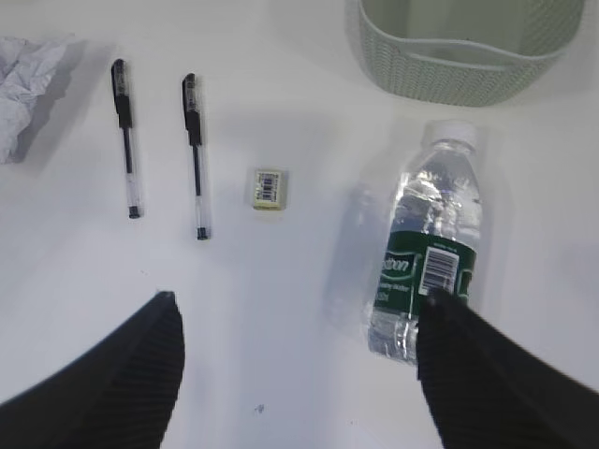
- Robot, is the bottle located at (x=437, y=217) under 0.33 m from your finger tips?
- Yes
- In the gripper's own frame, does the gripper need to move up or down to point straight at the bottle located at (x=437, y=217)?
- Down
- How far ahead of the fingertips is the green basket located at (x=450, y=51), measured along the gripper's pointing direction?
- 21.5 cm
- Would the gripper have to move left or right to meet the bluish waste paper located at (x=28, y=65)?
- Left
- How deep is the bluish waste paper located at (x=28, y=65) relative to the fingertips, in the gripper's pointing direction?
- 31.3 cm
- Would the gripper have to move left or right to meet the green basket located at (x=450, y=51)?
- Right
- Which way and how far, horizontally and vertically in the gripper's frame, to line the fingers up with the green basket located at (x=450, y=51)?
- Right: 10.5 cm, then up: 4.0 cm
